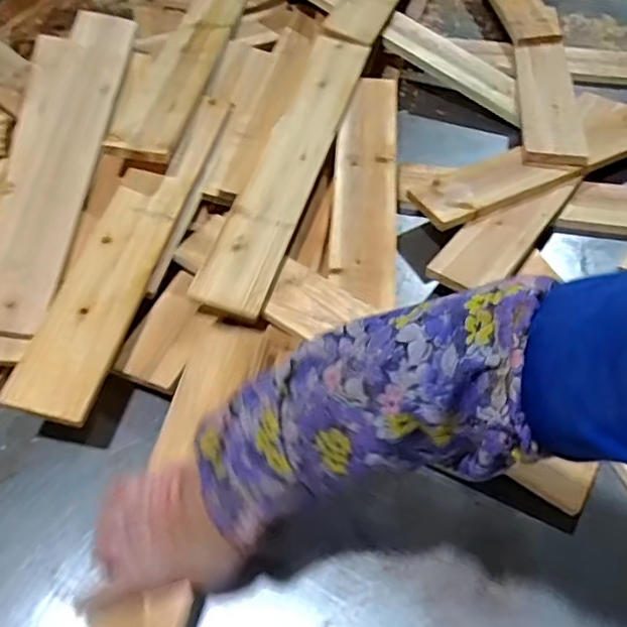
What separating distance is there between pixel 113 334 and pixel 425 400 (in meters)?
0.38

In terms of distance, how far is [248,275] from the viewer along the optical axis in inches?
24.70

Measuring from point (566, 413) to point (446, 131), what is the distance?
723 millimetres

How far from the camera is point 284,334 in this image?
621mm

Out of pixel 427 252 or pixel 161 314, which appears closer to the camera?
pixel 161 314

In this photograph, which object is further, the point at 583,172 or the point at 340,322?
the point at 583,172

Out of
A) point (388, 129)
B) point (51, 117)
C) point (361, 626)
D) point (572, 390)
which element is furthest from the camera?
point (388, 129)

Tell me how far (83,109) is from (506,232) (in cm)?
53.2

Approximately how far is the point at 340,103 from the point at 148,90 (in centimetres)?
25.4

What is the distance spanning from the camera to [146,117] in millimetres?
715

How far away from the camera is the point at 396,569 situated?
0.51 m

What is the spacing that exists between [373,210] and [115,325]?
344 mm

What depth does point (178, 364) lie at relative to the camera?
0.60 metres

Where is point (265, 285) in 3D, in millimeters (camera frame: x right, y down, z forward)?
(-51, -30, 623)

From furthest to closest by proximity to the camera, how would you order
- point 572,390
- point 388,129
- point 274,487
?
point 388,129 > point 274,487 > point 572,390

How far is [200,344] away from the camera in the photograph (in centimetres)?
60.3

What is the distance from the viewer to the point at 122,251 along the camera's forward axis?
0.64m

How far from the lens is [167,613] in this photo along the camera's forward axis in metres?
0.46

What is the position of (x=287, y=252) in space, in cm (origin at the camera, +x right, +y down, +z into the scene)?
(-3.0, -7.1, 67.3)

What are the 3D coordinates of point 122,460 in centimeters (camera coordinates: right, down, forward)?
(-19.1, 14.6, 57.9)

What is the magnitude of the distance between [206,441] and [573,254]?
1.703 ft

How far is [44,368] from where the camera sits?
0.56 meters

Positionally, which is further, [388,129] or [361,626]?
[388,129]
